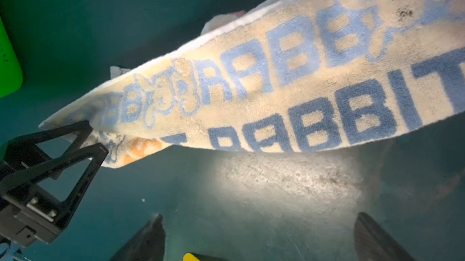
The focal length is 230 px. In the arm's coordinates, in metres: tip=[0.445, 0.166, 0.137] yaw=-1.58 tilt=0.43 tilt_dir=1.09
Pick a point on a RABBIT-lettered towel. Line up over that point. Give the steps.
RABBIT-lettered towel: at (313, 81)
Spot straight below the gripper: (300, 130)
Error right in the image ≈ 0.009 m
Error up in the image ≈ 0.041 m
Image right, in the arm's axes = (cos(yaw), sin(yaw)) = (cos(-1.58), sin(-1.58)) = (-0.009, -1.000)
Image up, in the arm's axes = (-sin(yaw), cos(yaw)) = (1.000, -0.009)
Move = error right × image right + error up × image up = 0.009 × (-0.009, -1.000) + 0.041 × (1.000, -0.009) = (0.041, -0.009) m
New position = tip + move = (0.445, 0.166) + (0.041, -0.009) = (0.486, 0.157) m
Length of the move = √(0.041² + (-0.009)²) = 0.042 m
Already lined up (within 0.02 m)? 0.042 ≥ 0.02, so no
